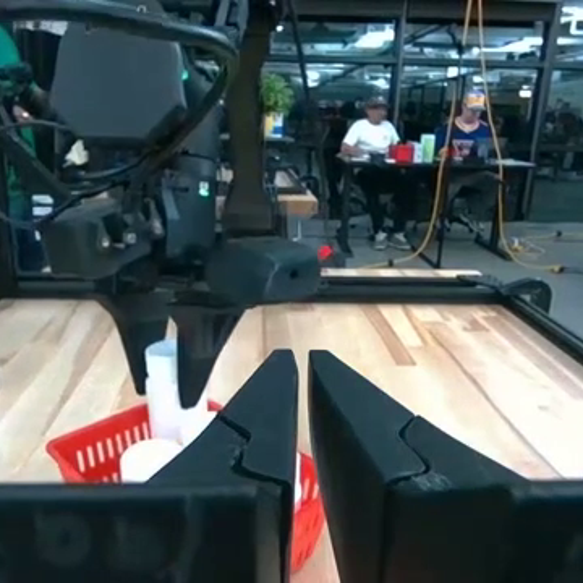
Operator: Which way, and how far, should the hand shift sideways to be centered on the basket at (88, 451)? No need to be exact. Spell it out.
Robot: Left twelve centimetres
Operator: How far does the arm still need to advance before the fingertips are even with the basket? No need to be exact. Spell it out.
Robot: Nineteen centimetres
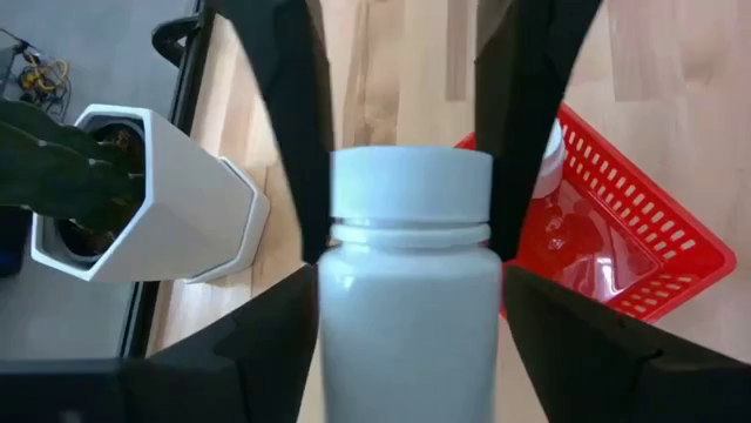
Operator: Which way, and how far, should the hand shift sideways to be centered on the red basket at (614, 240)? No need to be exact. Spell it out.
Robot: Right sixteen centimetres
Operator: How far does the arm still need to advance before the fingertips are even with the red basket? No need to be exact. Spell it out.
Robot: Fifteen centimetres
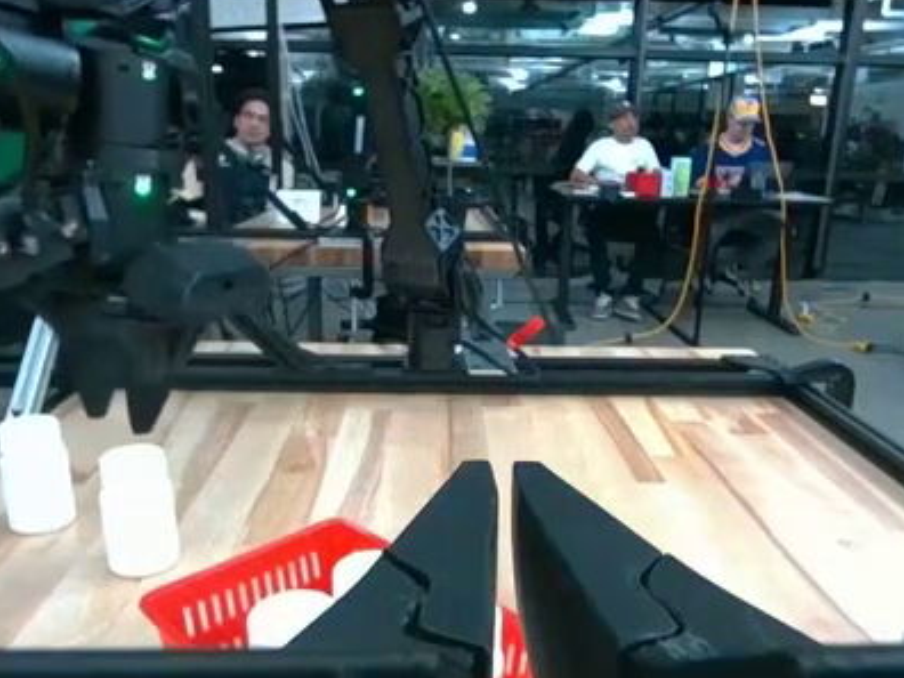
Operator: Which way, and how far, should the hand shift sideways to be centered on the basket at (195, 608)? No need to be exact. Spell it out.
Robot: Left twelve centimetres
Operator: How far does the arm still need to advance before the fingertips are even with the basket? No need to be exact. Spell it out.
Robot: Eighteen centimetres
